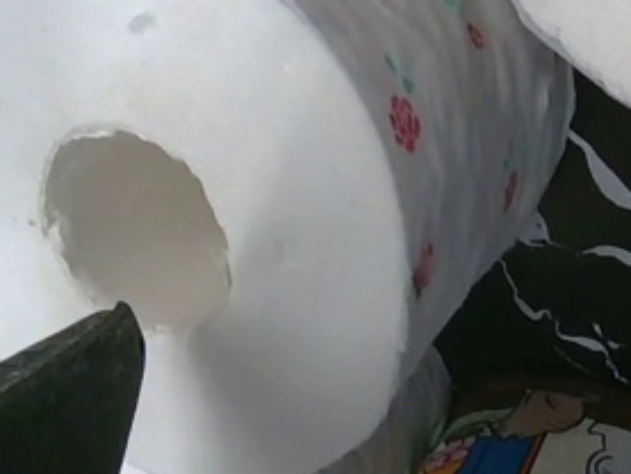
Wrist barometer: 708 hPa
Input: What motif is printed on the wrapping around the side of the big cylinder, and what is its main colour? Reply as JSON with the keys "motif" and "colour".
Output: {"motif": "flowers", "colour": "red"}
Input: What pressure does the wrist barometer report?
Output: 708 hPa
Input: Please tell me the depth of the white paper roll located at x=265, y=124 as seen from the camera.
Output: Close to 138 mm.
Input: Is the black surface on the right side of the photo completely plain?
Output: No, it has white streaks
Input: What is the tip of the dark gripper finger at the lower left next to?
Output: It is next to the hole in the end of the white roll.
